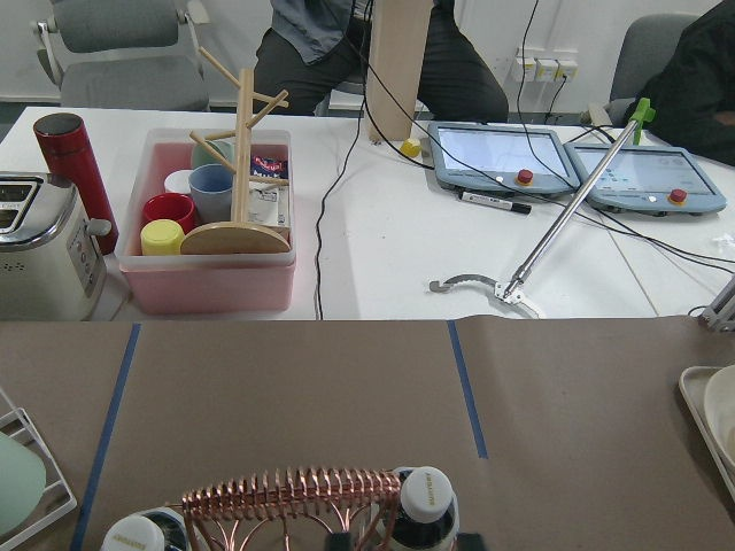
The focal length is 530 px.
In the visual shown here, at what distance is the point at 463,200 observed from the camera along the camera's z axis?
3.490 feet

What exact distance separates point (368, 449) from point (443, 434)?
0.087 metres

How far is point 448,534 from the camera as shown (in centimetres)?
35.2

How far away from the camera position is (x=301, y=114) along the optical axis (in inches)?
52.30

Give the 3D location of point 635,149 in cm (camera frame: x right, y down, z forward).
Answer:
(60.6, -29.2, 120.9)

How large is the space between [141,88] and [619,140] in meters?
1.581

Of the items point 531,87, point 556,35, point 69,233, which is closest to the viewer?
point 69,233

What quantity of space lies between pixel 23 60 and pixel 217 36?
31.01 inches

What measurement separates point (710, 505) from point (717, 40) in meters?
1.118

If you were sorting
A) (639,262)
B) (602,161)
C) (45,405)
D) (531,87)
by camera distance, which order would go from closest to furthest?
(45,405) → (639,262) → (602,161) → (531,87)

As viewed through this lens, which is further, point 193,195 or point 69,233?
point 193,195

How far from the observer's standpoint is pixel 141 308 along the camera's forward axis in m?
0.780

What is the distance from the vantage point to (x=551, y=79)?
2.511 metres

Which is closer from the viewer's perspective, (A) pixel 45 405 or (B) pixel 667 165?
(A) pixel 45 405

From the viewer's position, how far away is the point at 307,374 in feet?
2.071

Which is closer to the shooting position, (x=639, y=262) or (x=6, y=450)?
(x=6, y=450)

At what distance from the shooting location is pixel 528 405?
630 mm

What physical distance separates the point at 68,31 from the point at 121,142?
1.144 m

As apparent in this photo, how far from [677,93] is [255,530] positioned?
133.5 centimetres

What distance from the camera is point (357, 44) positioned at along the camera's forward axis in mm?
1347

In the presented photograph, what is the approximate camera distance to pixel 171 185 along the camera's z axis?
862mm

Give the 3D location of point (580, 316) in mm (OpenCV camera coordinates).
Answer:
(350, 62, 881)

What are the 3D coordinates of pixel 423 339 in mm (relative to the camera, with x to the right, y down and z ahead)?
(71, 78, 684)
